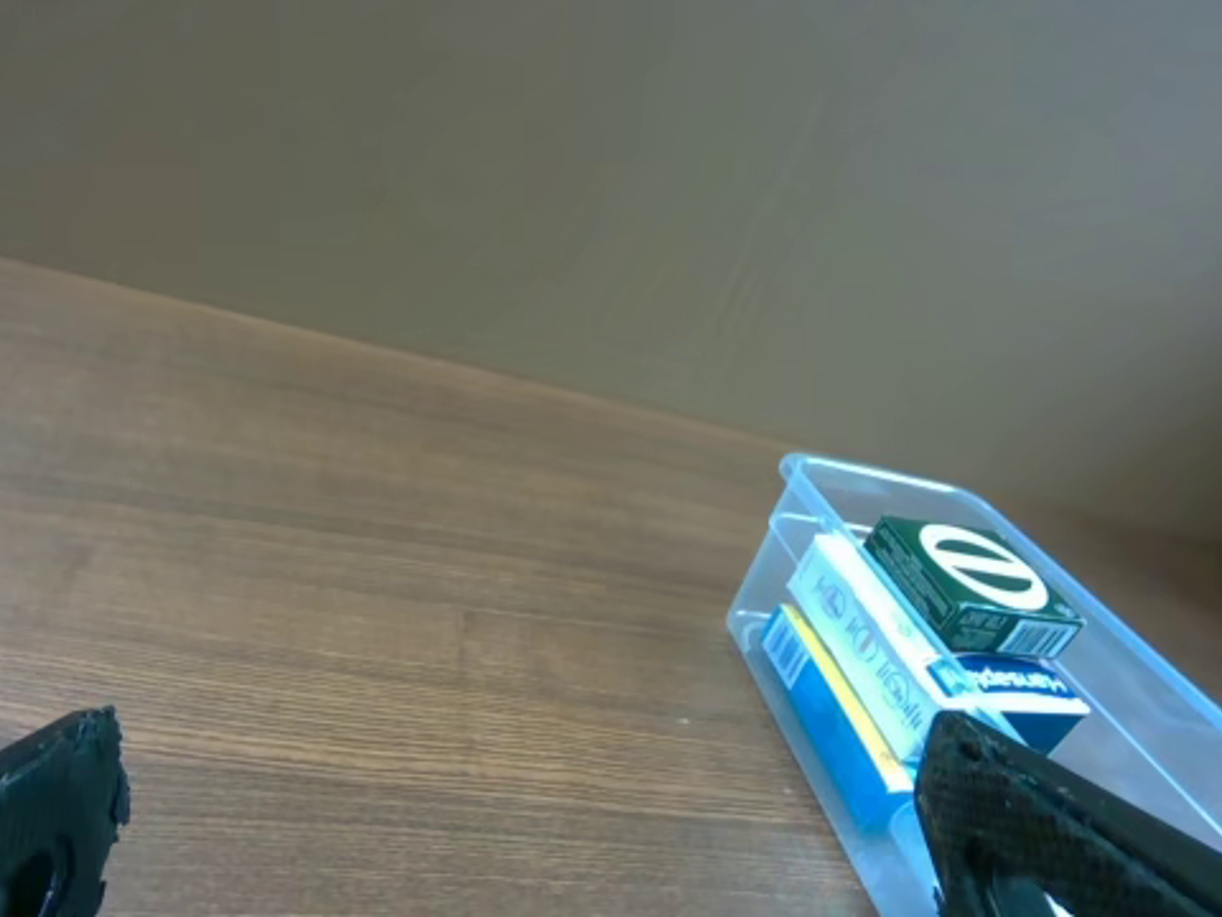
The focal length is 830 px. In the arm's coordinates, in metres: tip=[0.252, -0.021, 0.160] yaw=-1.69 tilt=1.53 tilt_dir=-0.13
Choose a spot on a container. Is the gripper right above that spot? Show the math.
Container: at (1162, 747)
Going straight down, the gripper lands: below the picture
Gap right in the picture ≈ 0.295 m
Gap up in the picture ≈ 0.163 m
Picture right, in the arm's axes = (cos(yaw), sin(yaw)) = (cos(-1.69), sin(-1.69)) = (-0.119, -0.993)
Picture up, in the arm's axes = (-sin(yaw), cos(yaw)) = (0.993, -0.119)
Move = gap right × picture right + gap up × picture up = 0.295 × (-0.119, -0.993) + 0.163 × (0.993, -0.119) = (0.127, -0.312) m
Target = tip + move = (0.252, -0.021) + (0.127, -0.312) = (0.379, -0.333) m
Distance to move = √(0.127² + (-0.312)²) = 0.337 m
Lined up (within 0.02 m)? 0.337 ≥ 0.02, so no
